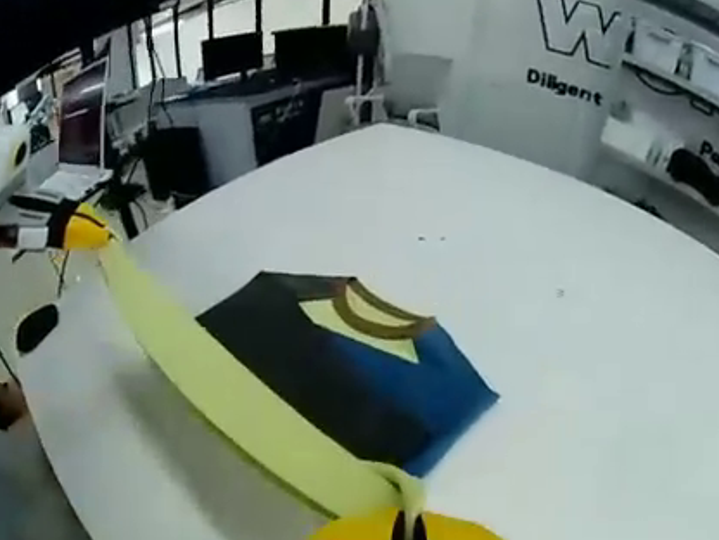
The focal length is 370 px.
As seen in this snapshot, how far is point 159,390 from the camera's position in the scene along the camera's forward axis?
34.6 centimetres

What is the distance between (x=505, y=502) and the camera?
245mm

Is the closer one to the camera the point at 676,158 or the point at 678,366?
the point at 678,366

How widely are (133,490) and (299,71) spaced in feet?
9.661

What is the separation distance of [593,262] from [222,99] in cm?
223.2

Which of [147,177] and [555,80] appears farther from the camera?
[147,177]

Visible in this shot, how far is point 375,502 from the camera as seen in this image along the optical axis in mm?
109

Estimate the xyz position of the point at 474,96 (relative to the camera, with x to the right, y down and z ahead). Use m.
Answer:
(0.403, -0.672, 1.218)

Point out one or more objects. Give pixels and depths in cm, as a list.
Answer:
- table (649, 414): 30.0 cm
- garment (337, 371): 36.2 cm

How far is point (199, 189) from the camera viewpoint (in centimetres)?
252.2

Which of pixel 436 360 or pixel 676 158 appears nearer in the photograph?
pixel 436 360

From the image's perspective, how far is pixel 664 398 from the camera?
315 mm

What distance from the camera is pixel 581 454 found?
0.274m

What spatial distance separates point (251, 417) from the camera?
5.55 inches

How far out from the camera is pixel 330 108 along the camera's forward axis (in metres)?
2.439

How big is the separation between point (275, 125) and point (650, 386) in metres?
2.335

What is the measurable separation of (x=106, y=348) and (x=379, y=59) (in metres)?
2.497

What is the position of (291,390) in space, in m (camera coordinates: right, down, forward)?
(-0.069, 0.117, 0.344)
